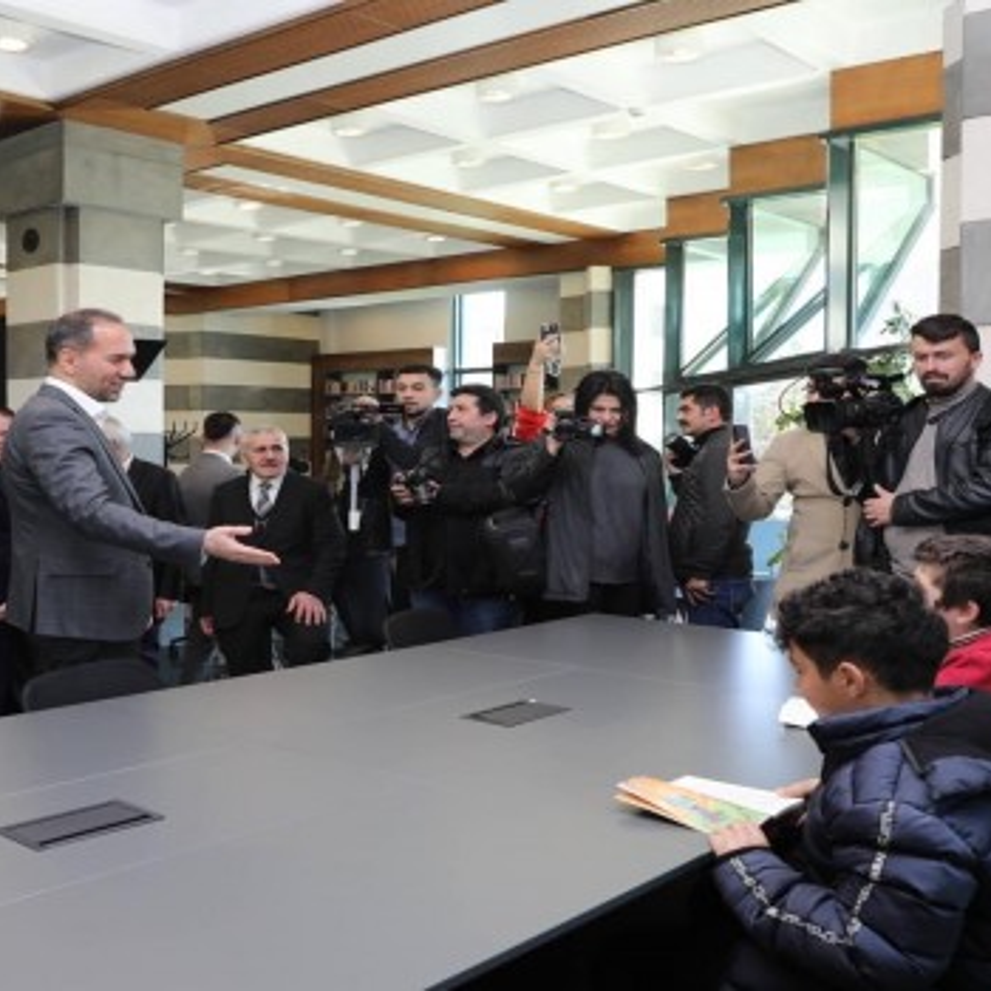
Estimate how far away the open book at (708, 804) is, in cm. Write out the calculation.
Edge pixels: (616, 785), (778, 816)
Physical size ≈ 27.6 cm
Size in pixels = sqrt((778 - 616)^2 + (816 - 785)^2) = 165 px
Focal length ≈ 1170 px
Distance from the camera = focal length * physical size / size in pixels = 1170 * 27.6 / 165 = 195.7 cm
